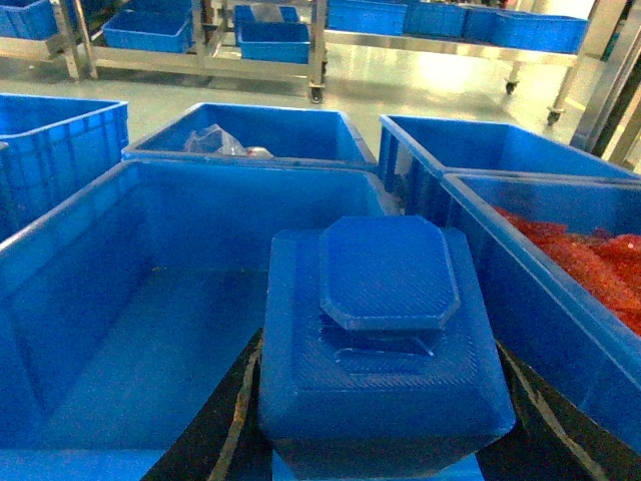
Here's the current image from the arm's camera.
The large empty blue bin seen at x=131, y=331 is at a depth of 456 mm.
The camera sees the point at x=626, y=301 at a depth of 423 mm.
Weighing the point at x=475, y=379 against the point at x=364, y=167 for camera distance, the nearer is the point at x=475, y=379.
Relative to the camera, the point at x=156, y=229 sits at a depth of 547 mm.
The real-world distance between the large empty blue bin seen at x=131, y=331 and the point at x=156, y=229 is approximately 150 mm.
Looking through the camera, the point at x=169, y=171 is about 517 mm away.
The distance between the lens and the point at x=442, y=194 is 565 mm.
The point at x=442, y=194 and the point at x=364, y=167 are 118 mm apart.
